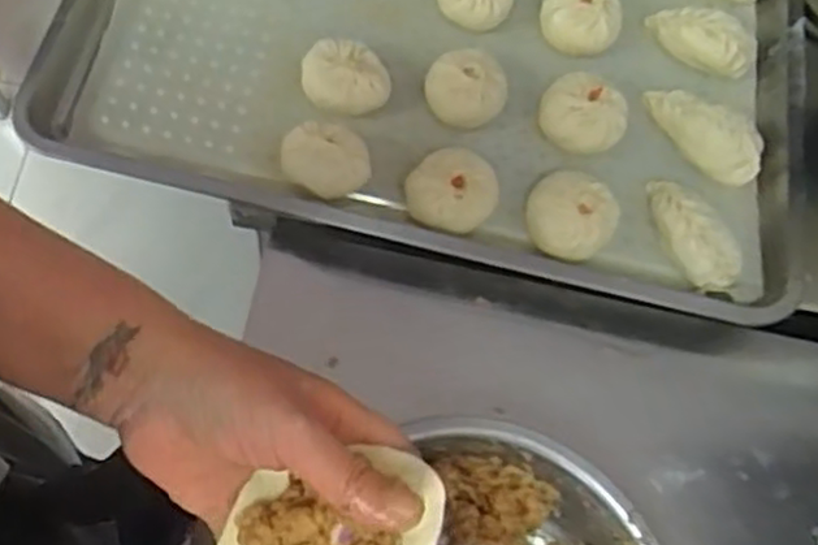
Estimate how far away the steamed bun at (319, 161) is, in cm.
64.6
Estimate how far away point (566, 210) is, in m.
0.608
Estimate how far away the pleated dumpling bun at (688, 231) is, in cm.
62.6
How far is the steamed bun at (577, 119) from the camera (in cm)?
67.2
